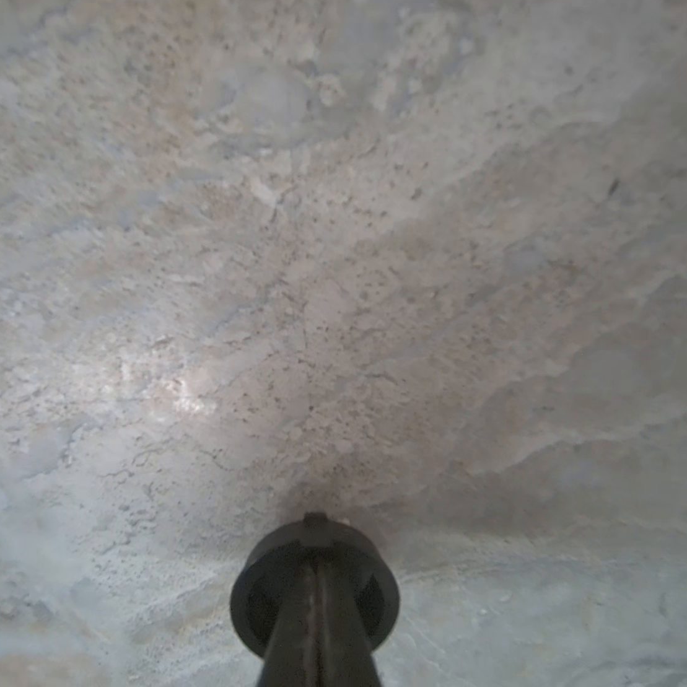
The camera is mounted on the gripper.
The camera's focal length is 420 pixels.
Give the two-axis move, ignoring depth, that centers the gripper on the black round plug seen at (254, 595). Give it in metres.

left by 0.015 m, down by 0.007 m

